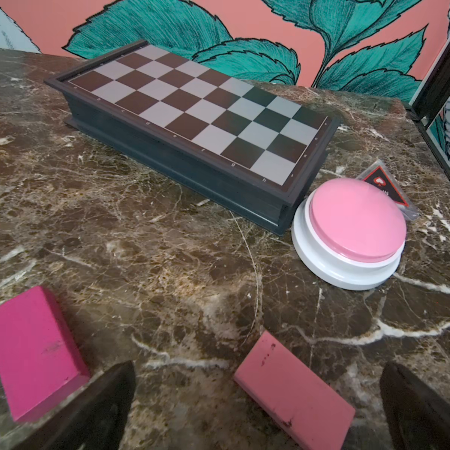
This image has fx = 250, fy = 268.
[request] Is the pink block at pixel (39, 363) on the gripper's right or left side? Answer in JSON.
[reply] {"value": "left"}
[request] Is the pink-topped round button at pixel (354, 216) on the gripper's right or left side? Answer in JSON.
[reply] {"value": "right"}
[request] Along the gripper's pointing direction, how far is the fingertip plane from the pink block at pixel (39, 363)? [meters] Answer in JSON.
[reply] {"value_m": 0.024}
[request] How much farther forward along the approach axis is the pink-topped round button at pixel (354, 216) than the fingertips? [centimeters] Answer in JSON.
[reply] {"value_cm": 10.5}
